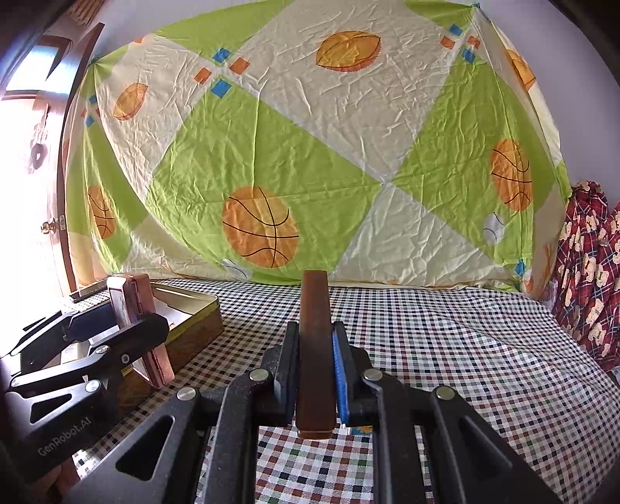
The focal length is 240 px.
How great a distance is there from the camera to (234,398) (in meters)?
0.064

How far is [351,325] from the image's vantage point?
0.346 metres

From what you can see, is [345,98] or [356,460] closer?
[356,460]

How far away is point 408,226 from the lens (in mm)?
414

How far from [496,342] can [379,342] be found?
17.8 centimetres

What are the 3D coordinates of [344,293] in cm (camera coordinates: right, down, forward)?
(6.2, 5.1, 45.9)

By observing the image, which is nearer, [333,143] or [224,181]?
[333,143]

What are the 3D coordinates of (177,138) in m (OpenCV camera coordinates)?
(-0.294, -0.278, 0.400)

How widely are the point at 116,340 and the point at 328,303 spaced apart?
0.116 m

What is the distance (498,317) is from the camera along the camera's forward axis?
12.37 inches

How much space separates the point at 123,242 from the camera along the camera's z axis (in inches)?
19.60

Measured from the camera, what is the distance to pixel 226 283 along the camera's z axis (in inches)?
20.23

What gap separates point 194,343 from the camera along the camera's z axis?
26.4 cm

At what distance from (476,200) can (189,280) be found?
2.181 feet

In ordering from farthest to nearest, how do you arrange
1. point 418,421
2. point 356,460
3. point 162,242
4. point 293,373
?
point 162,242 > point 356,460 > point 293,373 > point 418,421

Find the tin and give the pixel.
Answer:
[194,310]

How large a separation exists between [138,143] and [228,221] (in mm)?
338

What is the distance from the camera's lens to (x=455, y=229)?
1.321 feet
